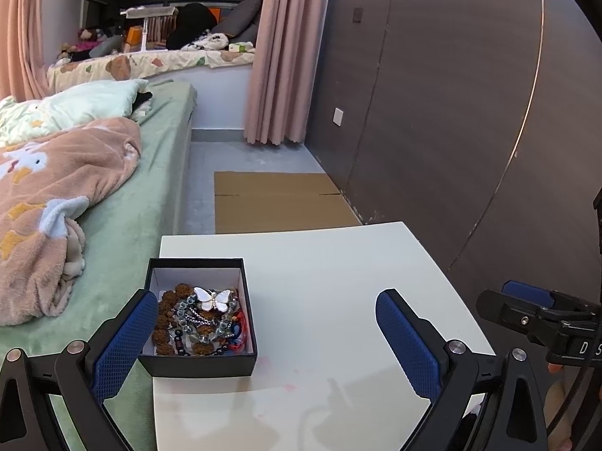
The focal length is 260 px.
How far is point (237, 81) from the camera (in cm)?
155.4
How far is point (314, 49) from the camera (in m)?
1.378
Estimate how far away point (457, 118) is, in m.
0.605
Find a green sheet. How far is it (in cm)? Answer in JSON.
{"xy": [125, 227], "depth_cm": 37.7}
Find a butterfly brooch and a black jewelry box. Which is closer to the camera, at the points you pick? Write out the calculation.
Butterfly brooch: at (210, 300), depth ≈ 25.5 cm
Black jewelry box: at (215, 275), depth ≈ 28.5 cm
Comparison: 25.5 < 28.5
Closer to the camera: butterfly brooch
